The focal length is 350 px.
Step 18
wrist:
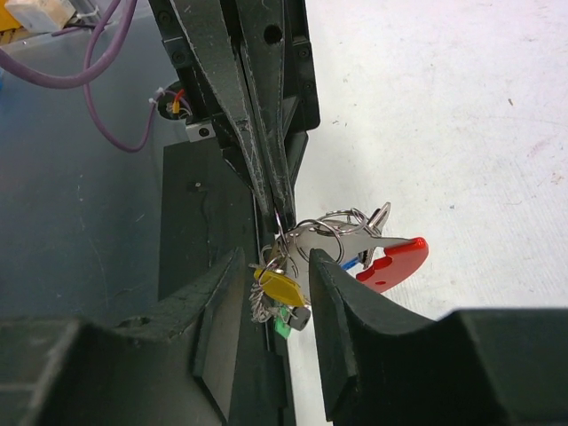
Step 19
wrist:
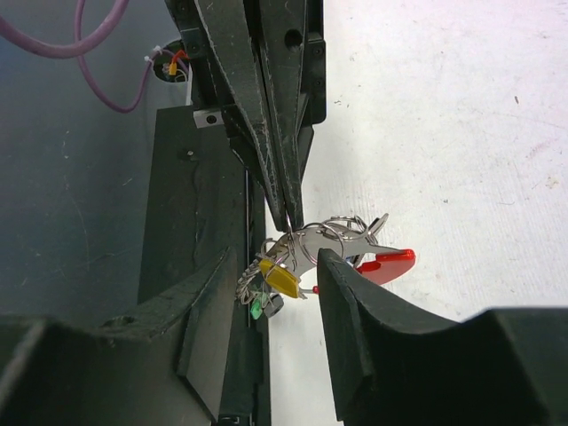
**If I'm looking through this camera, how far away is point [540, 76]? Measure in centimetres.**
roughly 47.4 centimeters

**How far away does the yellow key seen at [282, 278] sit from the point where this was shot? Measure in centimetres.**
roughly 16.2 centimeters

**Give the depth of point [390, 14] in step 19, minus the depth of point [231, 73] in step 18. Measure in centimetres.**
40.0 centimeters

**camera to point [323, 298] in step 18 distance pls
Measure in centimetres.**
roughly 10.2 centimeters

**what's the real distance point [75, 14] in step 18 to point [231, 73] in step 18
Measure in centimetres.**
roughly 81.7 centimeters

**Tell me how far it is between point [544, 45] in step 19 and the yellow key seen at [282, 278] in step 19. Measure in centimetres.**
roughly 56.5 centimeters

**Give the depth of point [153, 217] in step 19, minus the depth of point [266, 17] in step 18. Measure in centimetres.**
31.1 centimeters

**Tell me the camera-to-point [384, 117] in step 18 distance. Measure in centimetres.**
roughly 49.8 centimeters

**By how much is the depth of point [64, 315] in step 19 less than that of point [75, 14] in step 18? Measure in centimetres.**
32.2 centimeters

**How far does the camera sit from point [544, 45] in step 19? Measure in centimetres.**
roughly 49.2 centimeters

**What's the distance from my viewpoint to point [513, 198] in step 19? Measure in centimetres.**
roughly 41.4 centimeters

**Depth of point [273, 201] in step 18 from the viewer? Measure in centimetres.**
roughly 15.0 centimeters

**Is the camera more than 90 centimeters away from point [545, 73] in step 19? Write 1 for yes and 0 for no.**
0

